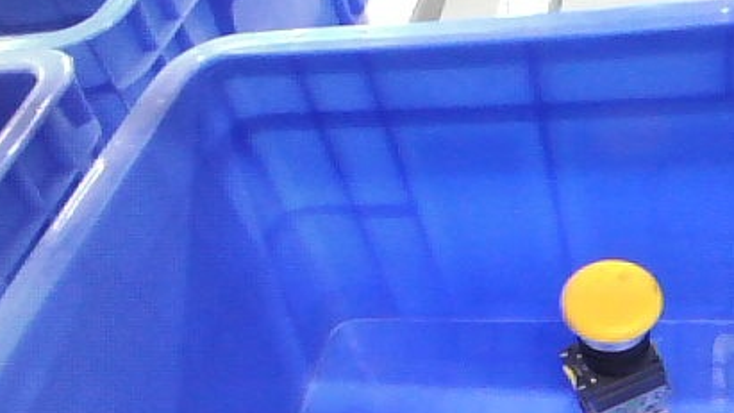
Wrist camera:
The z-distance from the camera to the blue box seen at column 8, row 133 is 31.6 centimeters.
The z-distance from the camera to the blue crate seen at column 284, row 311 is 39.1 centimeters.
The z-distance from the camera to the yellow button seen at column 611, row 299 is 31.5 centimeters.
Edge to edge, the yellow button seen at column 611, row 299 spans 3.6 centimeters.
Measured in 3D, the distance from the blue crate seen at column 284, row 311 to the yellow button seen at column 611, row 299 is 15.6 centimeters.
